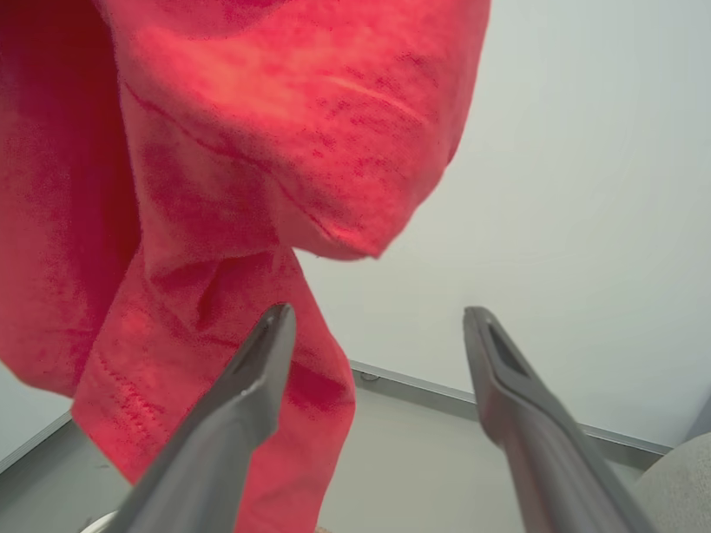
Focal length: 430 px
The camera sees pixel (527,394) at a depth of 76 mm.
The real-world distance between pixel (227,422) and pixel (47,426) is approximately 726 mm.
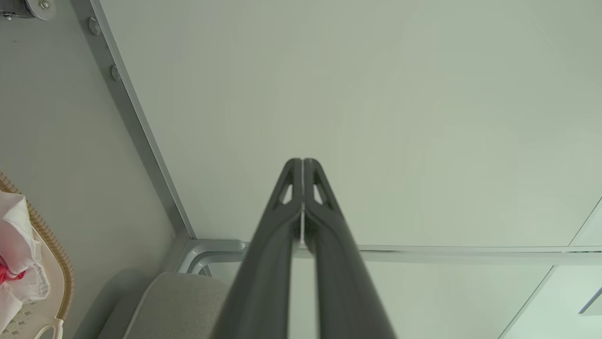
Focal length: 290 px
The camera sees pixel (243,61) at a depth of 552 mm.
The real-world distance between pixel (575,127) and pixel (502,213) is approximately 254 mm.
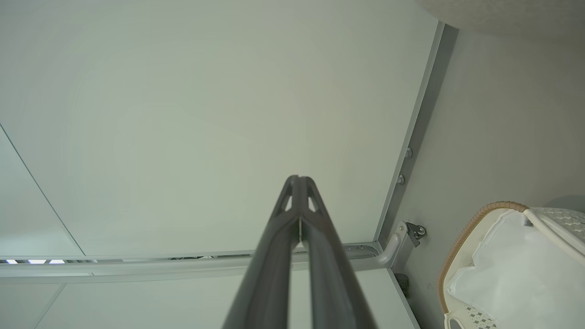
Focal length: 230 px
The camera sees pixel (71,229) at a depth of 736 mm.
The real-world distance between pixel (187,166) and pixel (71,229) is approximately 501 mm.
